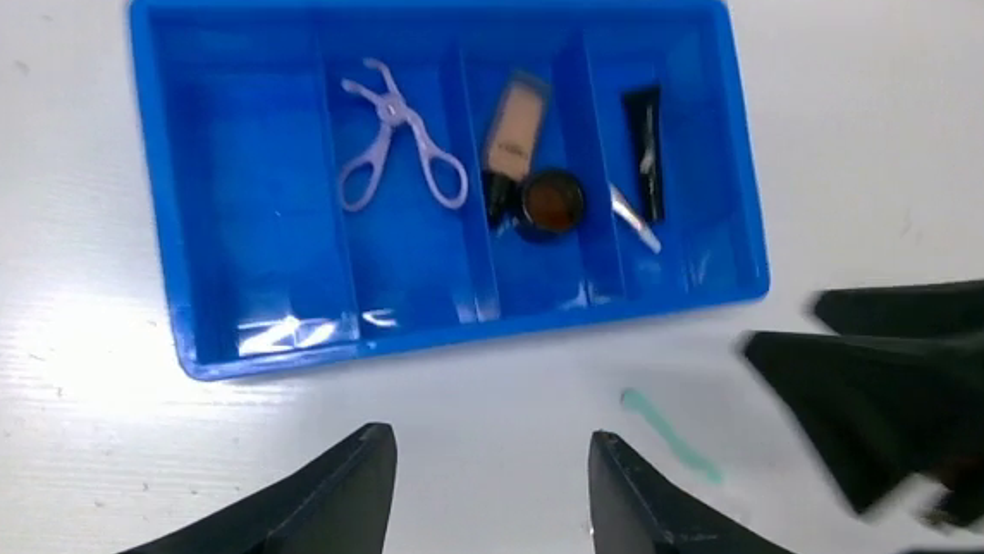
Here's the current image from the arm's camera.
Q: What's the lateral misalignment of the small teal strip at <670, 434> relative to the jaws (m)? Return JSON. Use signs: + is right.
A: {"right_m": 0.119}
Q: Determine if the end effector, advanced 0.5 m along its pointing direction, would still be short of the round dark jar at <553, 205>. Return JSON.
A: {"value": false}
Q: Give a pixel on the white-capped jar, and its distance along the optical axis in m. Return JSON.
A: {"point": null, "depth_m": null}
